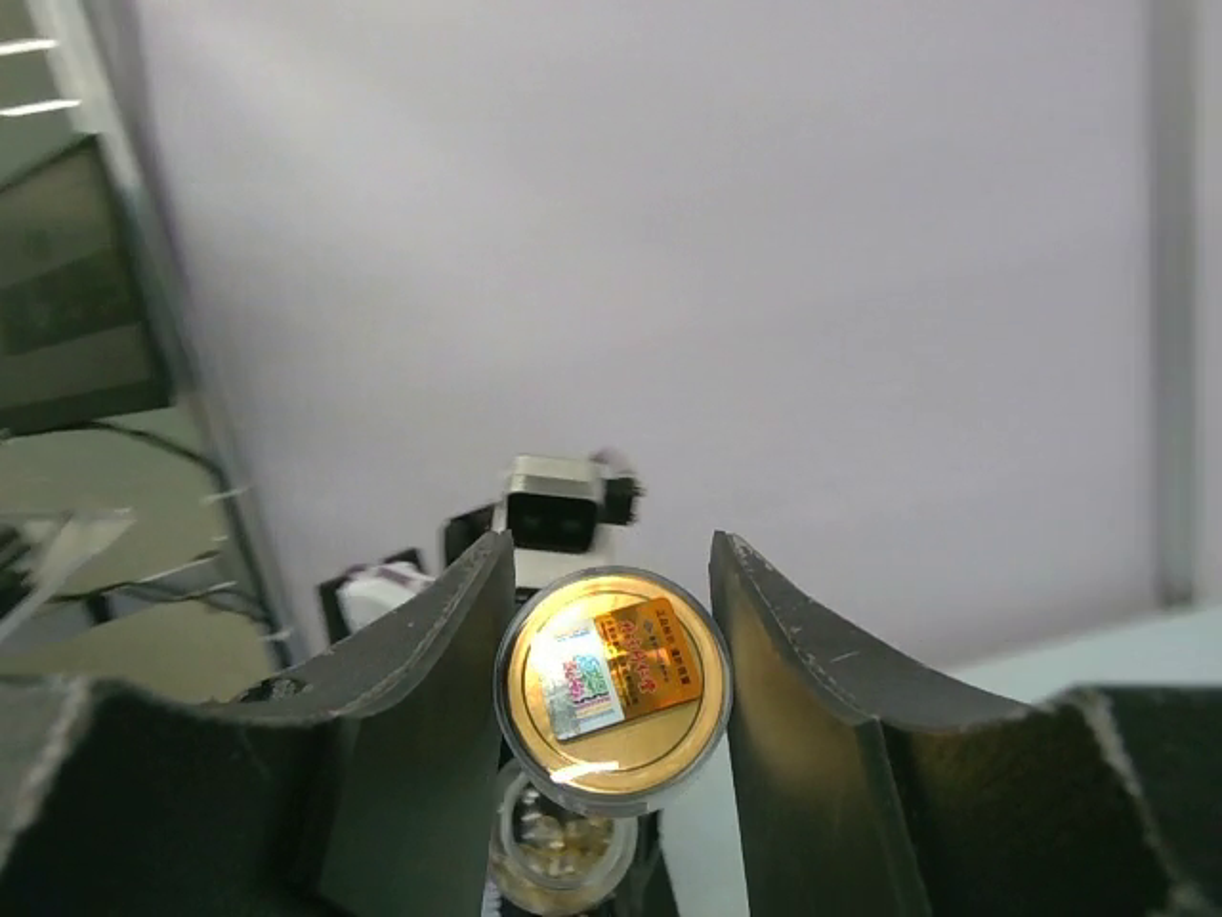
Operator: Does the label at x=621, y=667 fit in 1.5 inches of space side to side?
Robot: yep
Operator: Can u tell how long the label at x=621, y=667 is
Robot: Measured end to end, the label at x=621, y=667 is approximately 1.0 inches.
